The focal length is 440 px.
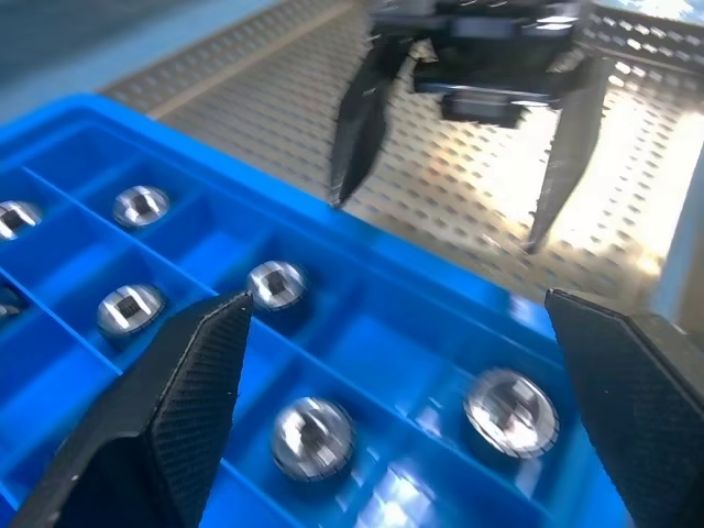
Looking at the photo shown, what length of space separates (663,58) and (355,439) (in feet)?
1.629

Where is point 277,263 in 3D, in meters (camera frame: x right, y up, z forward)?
(-0.038, 0.003, 0.220)

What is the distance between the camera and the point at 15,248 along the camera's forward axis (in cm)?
23.1

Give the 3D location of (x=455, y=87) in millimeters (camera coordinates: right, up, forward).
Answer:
(40, 70, 166)

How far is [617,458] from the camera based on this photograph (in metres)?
0.075

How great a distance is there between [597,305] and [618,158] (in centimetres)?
31.6

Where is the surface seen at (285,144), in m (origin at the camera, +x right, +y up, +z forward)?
(-0.055, 0.102, 0.356)

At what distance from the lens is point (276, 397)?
186mm

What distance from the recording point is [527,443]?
0.530 feet

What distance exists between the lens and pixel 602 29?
44.7cm

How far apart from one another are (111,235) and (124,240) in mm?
17

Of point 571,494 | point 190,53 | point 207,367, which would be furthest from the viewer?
point 190,53

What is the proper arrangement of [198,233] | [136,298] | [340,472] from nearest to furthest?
[340,472] < [136,298] < [198,233]

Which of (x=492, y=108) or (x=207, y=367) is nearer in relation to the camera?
(x=207, y=367)

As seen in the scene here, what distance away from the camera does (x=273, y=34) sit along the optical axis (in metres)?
0.466

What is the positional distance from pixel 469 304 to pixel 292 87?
319mm

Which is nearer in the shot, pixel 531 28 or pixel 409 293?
pixel 531 28

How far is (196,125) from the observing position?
37.7 centimetres

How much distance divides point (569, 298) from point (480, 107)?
0.338 ft

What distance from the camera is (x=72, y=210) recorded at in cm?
24.7

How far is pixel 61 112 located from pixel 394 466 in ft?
0.949

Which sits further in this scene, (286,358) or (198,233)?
(198,233)

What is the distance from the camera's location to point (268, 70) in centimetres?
43.0
